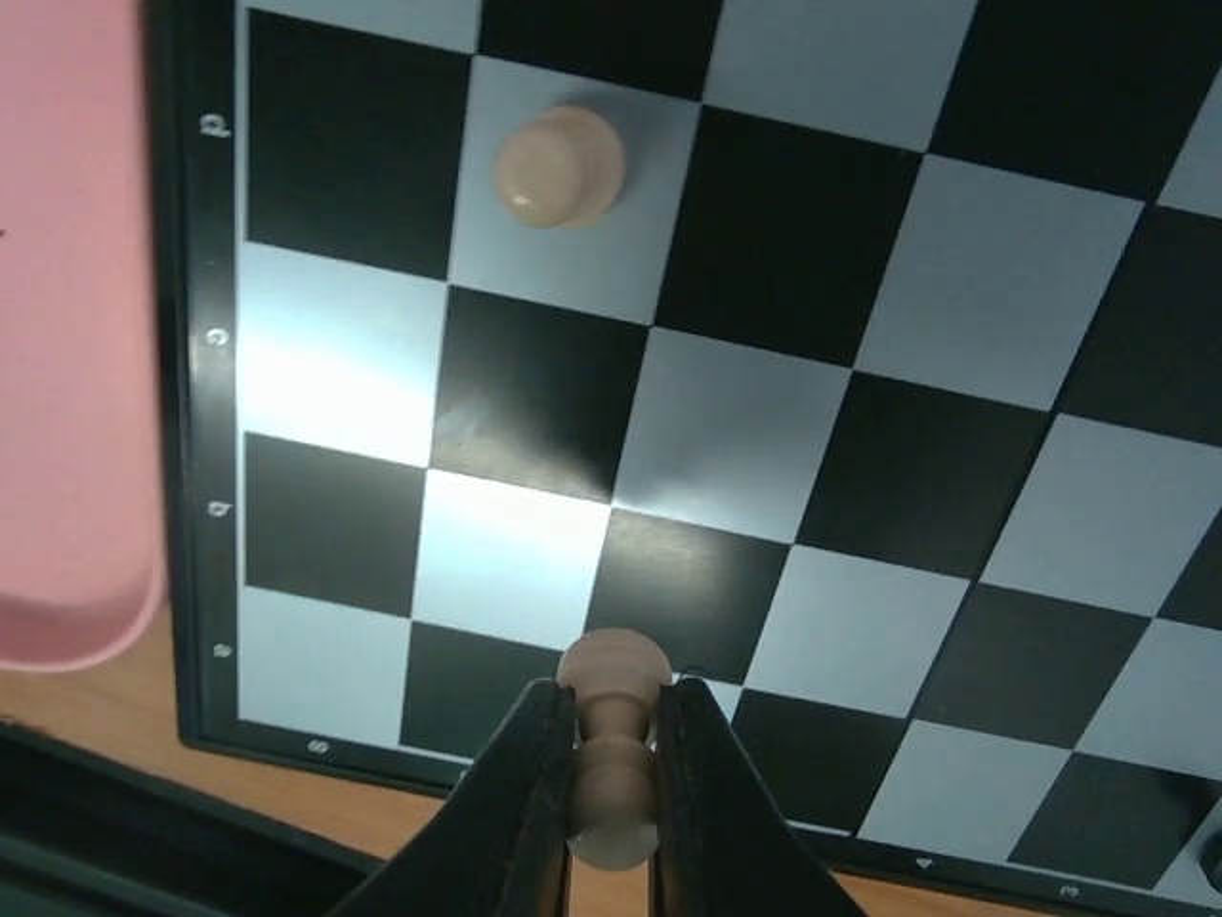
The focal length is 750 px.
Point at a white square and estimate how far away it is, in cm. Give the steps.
Location: (506, 564)
Endpoints: (420, 544), (592, 579)
Apparent span = sqrt((592 - 420)^2 + (579 - 544)^2) = 176 px
Actual span ≈ 3.1 cm
Distance = focal length * actual span / apparent span = 750 * 3.1 / 176 = 13.2 cm
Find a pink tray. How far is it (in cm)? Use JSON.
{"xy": [83, 554], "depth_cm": 15.3}
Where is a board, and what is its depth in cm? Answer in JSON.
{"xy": [850, 419], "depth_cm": 11.8}
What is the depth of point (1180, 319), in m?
0.109
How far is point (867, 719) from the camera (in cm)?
14.1
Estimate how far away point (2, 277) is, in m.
0.131
